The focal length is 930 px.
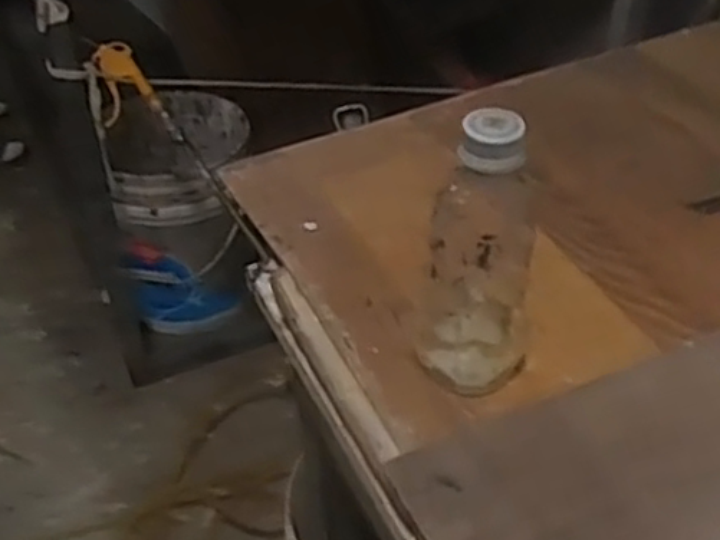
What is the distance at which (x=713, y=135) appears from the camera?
734 mm

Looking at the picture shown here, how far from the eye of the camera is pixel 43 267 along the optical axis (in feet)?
5.70

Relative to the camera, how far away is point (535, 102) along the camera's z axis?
773mm

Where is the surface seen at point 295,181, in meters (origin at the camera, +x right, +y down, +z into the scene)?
(-0.049, -0.066, 0.698)

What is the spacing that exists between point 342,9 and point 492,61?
1.00 meters

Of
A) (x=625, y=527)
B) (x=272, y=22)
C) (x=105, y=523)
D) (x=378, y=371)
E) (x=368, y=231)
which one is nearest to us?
(x=625, y=527)

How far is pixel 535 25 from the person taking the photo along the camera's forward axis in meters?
2.71

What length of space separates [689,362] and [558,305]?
0.09 m

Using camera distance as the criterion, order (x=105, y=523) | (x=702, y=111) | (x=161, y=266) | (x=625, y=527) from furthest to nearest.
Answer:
1. (x=161, y=266)
2. (x=105, y=523)
3. (x=702, y=111)
4. (x=625, y=527)

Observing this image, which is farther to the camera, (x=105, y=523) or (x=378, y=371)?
(x=105, y=523)

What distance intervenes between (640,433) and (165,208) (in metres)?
1.07

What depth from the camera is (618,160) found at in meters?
0.71

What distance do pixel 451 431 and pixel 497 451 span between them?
0.03 metres

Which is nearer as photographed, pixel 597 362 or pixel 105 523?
pixel 597 362

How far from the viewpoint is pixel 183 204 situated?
57.79 inches

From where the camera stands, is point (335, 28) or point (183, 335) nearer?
point (183, 335)

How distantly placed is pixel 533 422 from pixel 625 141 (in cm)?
30.5

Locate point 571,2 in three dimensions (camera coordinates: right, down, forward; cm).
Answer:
(60.8, -77.1, 268.7)

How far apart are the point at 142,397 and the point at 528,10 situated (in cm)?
171.8

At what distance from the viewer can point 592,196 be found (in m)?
0.67

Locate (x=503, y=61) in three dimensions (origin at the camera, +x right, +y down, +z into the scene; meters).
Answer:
(0.423, -0.616, 2.750)

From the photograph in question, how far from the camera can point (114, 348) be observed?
1634 mm

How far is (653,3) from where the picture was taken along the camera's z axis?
5.798ft
